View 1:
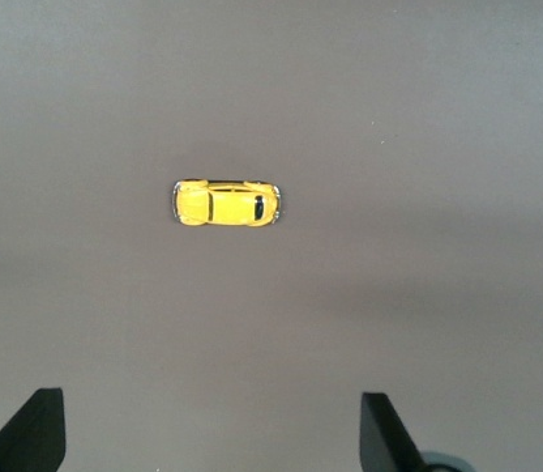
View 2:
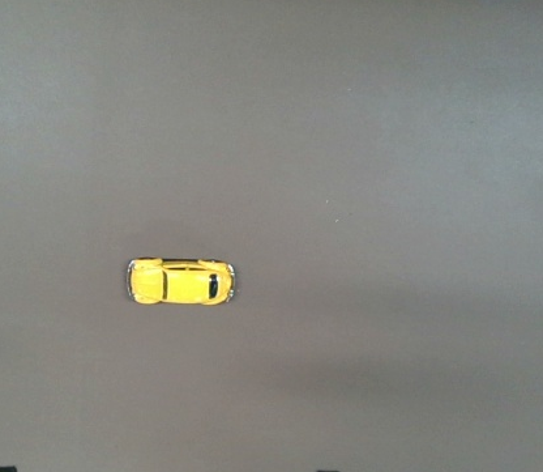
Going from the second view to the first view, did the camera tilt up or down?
Down
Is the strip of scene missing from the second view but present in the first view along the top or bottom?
Bottom
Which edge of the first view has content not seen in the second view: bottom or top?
Bottom
